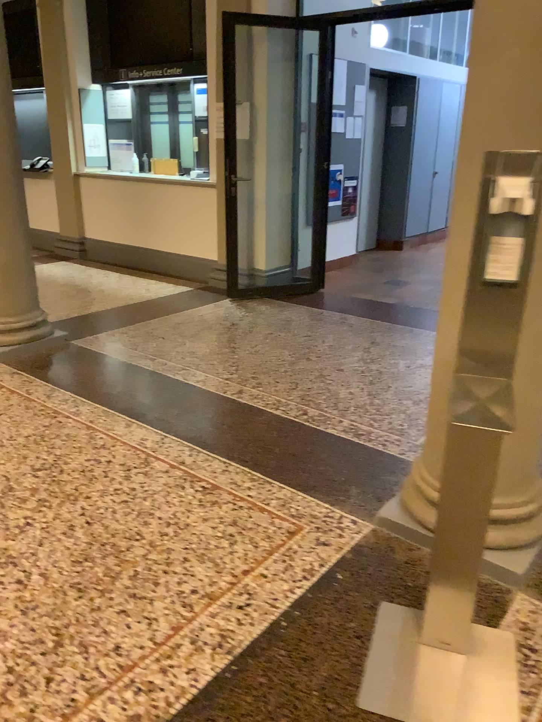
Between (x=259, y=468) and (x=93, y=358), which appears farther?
(x=93, y=358)

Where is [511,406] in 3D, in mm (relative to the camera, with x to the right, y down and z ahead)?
(564, 124, 1402)

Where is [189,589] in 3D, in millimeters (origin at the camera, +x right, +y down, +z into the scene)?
(-258, 755, 1914)

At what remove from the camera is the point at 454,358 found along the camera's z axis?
1.52 m

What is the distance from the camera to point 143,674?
161 cm

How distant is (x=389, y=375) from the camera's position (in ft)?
12.0

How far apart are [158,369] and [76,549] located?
68.5 inches

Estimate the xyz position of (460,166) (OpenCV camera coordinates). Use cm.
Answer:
(58, -57, 183)

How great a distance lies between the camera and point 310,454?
276cm

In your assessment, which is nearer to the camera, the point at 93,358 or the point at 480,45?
the point at 480,45

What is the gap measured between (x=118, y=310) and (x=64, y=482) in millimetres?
2629

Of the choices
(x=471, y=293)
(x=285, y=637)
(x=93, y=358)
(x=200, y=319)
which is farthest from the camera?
(x=200, y=319)

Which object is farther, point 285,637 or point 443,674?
point 285,637

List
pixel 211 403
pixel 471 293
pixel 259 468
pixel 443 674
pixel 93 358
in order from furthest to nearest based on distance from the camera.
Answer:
pixel 93 358
pixel 211 403
pixel 259 468
pixel 443 674
pixel 471 293

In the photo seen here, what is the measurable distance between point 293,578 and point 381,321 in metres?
3.11

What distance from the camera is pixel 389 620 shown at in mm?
1767

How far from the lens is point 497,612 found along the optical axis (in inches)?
73.3

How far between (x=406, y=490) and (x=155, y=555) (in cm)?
93

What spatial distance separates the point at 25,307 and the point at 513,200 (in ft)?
11.7

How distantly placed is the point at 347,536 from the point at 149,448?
1.05 m

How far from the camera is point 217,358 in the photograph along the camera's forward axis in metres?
3.92

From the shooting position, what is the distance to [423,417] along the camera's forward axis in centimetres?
302

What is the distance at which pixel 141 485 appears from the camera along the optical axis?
249 centimetres
